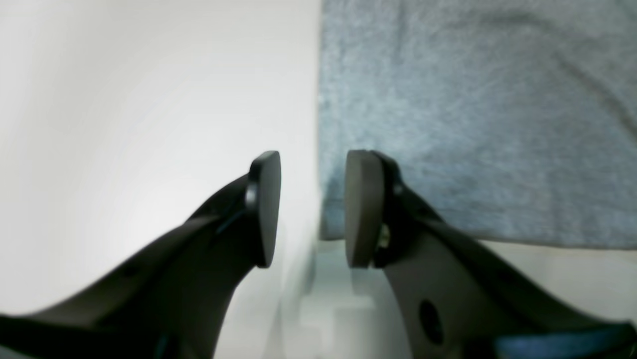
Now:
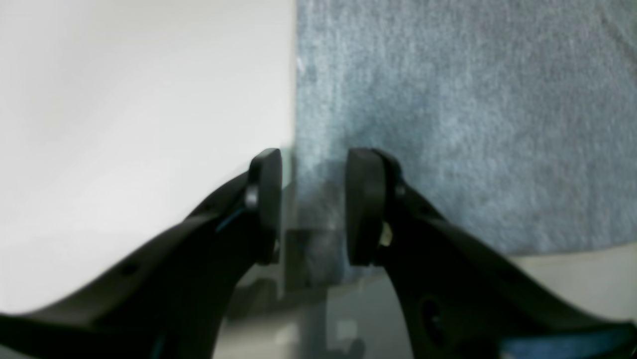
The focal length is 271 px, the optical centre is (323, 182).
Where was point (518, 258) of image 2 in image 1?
hidden
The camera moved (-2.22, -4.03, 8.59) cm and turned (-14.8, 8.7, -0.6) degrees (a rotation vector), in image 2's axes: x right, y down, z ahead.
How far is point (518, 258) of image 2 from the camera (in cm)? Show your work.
In image 1: hidden, so can't triangulate
Depth by eye ≈ 16.1 cm
